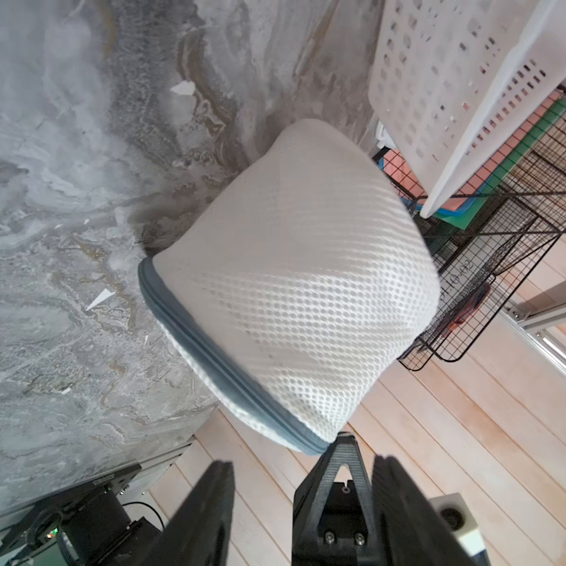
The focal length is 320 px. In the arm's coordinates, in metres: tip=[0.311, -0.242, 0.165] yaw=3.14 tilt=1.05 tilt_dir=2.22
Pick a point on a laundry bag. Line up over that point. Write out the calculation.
Laundry bag: at (293, 291)
Spot straight below the gripper: (39, 169)
Offset right in the image ≈ 0.045 m
Offset up in the image ≈ -0.041 m
Image right, in the arm's axes = (cos(yaw), sin(yaw)) = (cos(3.14), sin(3.14)) = (-1.000, 0.002)
Image up, in the arm's axes = (-sin(yaw), cos(yaw)) = (-0.002, -1.000)
Move = offset right × image right + offset up × image up = 0.045 × (-1.000, 0.002) + (-0.041) × (-0.002, -1.000) = (-0.045, 0.041) m
Target = tip + move = (0.311, -0.242) + (-0.045, 0.041) = (0.266, -0.201) m
Distance to move = √((-0.045)² + 0.041²) = 0.061 m
Lined up before the move (within 0.02 m)? 0.061 ≥ 0.02, so no
